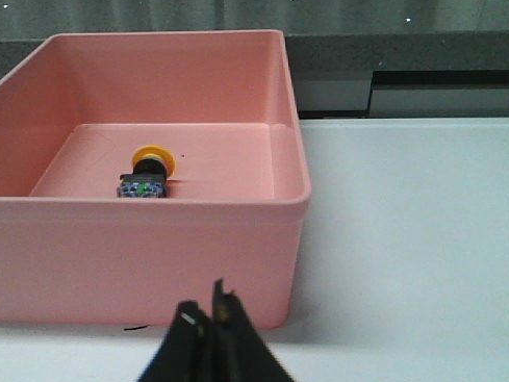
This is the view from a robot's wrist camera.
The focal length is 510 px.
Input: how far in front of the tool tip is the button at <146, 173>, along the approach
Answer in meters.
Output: 0.307
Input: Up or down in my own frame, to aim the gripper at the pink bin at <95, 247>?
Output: down
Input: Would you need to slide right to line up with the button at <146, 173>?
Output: No.
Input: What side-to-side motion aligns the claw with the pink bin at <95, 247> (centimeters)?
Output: left 6.2
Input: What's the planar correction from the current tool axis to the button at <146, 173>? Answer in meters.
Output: left 0.050, then down 0.059
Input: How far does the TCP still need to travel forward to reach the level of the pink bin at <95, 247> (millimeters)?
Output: 156
